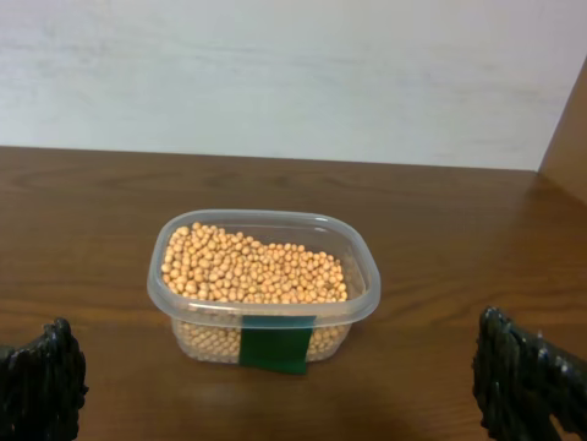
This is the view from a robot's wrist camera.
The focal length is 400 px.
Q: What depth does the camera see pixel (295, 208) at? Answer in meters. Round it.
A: about 0.49 m
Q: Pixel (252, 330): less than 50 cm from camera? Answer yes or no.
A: yes
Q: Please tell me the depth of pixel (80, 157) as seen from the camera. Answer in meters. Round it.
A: about 0.55 m
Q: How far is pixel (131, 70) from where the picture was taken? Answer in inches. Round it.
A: about 21 in
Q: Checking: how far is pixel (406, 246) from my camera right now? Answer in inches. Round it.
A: about 18 in
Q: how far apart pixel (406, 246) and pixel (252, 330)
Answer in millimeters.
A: about 251 mm
